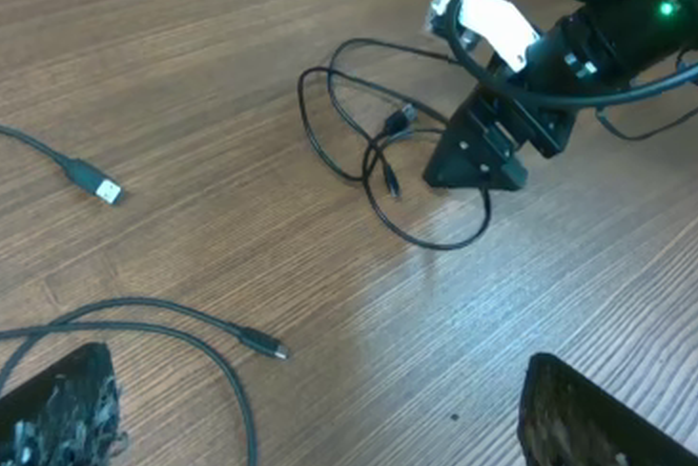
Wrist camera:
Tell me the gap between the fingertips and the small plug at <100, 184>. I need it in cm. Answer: about 33.0 cm
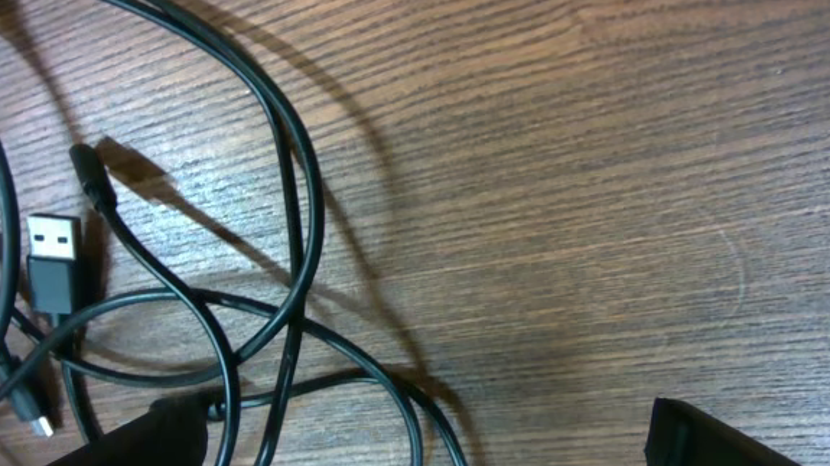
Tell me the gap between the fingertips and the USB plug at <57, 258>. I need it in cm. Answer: about 12.2 cm
